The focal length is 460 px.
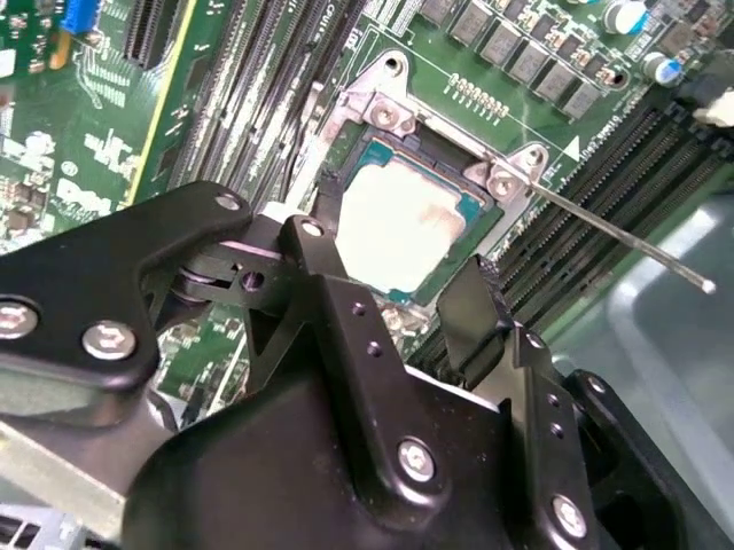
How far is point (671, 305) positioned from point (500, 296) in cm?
7.6

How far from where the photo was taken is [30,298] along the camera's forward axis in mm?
60

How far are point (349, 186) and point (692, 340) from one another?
0.123 meters

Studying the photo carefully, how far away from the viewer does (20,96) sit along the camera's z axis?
14.8cm

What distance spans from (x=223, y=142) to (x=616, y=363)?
0.160m

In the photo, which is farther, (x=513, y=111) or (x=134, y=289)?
(x=513, y=111)

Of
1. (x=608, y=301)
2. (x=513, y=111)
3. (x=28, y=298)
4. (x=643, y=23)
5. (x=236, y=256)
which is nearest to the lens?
(x=28, y=298)

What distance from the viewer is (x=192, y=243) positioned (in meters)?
0.089

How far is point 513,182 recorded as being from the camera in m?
0.150

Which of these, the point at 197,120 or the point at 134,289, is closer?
the point at 134,289

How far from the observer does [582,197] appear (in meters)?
0.158

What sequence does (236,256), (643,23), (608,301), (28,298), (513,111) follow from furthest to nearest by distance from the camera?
(608,301)
(513,111)
(643,23)
(236,256)
(28,298)

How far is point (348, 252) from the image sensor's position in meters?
0.168

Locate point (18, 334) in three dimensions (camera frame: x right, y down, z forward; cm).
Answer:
(-4.3, 0.8, 5.5)

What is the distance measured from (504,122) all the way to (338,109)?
5.3 centimetres

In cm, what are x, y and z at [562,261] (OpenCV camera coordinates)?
(7.6, -0.4, 17.4)

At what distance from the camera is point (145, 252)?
7.8cm

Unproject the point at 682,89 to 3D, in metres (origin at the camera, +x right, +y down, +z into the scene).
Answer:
(0.090, -0.052, 0.127)

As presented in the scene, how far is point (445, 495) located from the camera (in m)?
0.061

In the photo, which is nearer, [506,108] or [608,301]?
[506,108]

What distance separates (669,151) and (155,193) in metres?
0.167

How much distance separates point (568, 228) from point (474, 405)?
0.325 feet

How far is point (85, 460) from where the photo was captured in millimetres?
57
